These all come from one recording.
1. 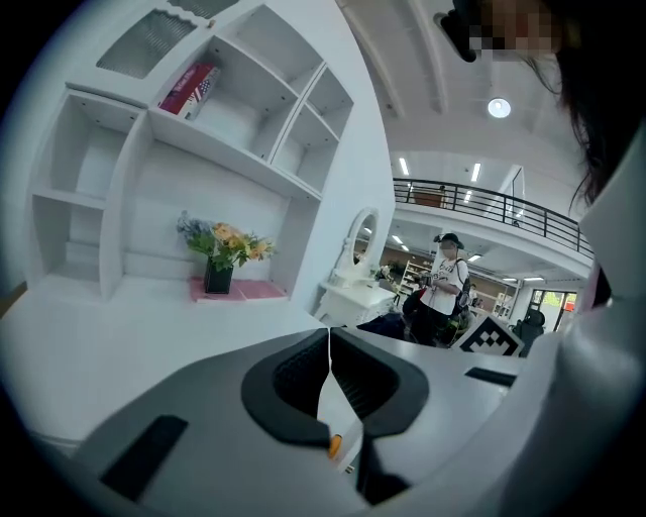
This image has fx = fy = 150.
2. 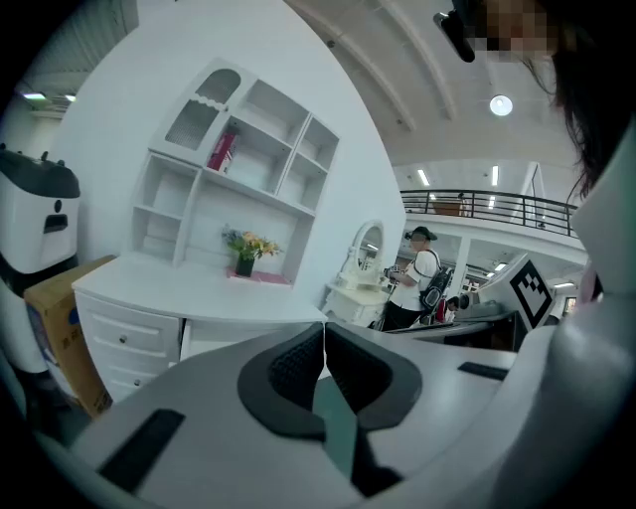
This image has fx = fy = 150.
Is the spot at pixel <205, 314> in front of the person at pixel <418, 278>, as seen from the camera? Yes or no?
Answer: Yes.
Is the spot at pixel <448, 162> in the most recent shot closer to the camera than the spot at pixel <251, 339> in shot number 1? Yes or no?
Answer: No.
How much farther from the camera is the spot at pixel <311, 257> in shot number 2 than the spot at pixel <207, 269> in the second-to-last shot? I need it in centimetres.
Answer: 83.5 cm.
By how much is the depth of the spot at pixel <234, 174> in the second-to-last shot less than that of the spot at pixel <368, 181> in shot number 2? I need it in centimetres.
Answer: 101.5 cm.
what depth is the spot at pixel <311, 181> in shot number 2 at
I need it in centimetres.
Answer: 109.0 cm.
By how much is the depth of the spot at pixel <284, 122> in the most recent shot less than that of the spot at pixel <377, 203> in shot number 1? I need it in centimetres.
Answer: 84.8 cm.
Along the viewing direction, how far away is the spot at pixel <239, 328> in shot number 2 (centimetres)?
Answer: 55.8 cm.
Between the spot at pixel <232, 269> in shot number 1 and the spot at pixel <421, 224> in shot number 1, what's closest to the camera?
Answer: The spot at pixel <232, 269> in shot number 1.
